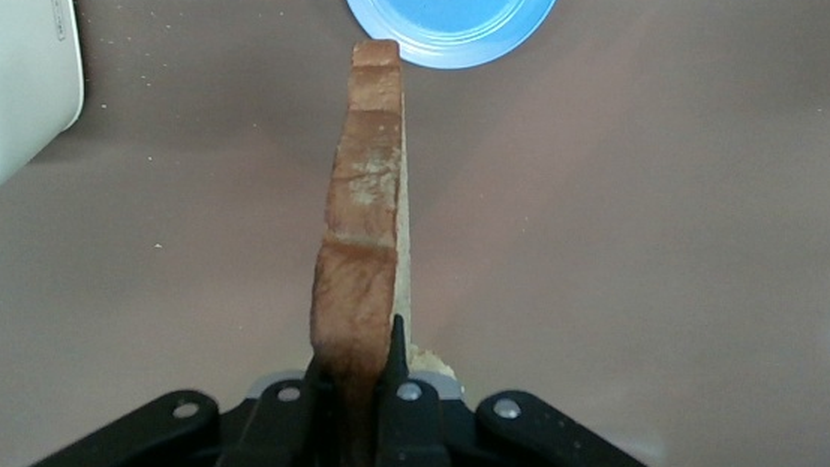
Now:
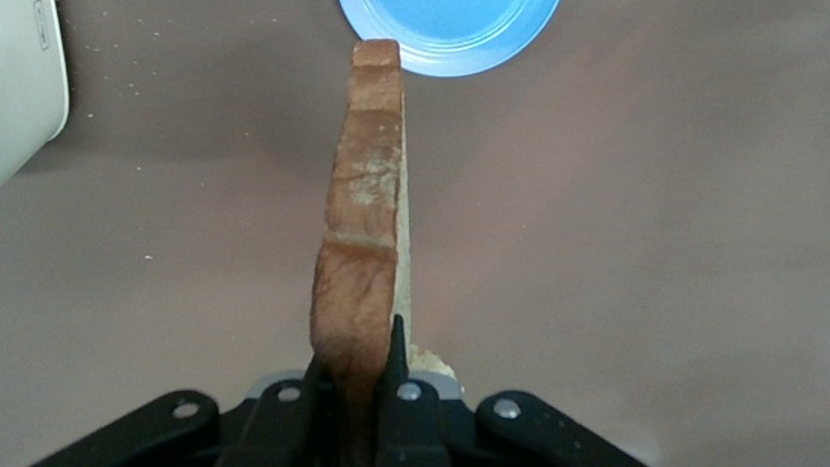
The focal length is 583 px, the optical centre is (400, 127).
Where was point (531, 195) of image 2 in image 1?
[532, 187]
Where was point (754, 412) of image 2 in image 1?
[758, 408]
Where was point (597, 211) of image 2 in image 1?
[598, 204]
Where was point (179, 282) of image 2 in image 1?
[188, 270]
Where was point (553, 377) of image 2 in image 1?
[556, 371]
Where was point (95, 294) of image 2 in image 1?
[106, 281]
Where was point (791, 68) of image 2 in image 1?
[790, 61]
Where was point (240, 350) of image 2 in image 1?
[247, 340]
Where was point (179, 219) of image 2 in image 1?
[188, 208]
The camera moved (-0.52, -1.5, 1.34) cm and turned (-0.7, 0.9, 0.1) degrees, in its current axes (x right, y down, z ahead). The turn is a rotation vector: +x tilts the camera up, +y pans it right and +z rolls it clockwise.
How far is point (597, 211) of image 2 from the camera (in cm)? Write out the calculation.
Same point in image 1: (598, 204)
Lens distortion: small
With the camera's turn undone = (598, 204) rotated by (0.7, -0.9, -0.1) degrees = (588, 196)
Disparity in y = 196 − 211 = -15 px
Pixels from centre = 196 − 127 = 69 px
Depth = (focal length × move down − pixels from centre × move ahead) / disparity = (583 × (-1.5) − 69 × 1.34) / (-15) = (-874.5 − 92.46) / (-15) = -966.96 / (-15) = 64.5 cm
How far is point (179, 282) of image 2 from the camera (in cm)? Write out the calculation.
Same point in image 1: (188, 270)
Lens distortion: small
With the camera's turn undone = (188, 270) rotated by (0.7, -0.9, -0.1) degrees = (178, 264)
Disparity in y = 264 − 282 = -18 px
Pixels from centre = 264 − 127 = 137 px
Depth = (focal length × move down − pixels from centre × move ahead) / disparity = (583 × (-1.5) − 137 × 1.34) / (-18) = (-874.5 − 183.58) / (-18) = -1058.08 / (-18) = 58.8 cm
